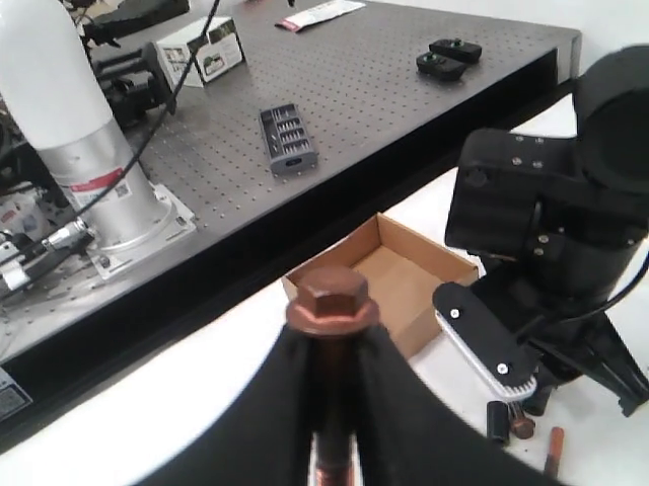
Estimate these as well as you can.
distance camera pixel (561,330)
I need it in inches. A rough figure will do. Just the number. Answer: 12
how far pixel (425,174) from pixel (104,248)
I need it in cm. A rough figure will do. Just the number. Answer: 45
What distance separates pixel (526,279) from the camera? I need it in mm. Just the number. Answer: 305
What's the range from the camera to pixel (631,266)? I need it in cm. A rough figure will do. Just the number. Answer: 52
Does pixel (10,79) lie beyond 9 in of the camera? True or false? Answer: true
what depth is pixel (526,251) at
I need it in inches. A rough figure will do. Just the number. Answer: 11
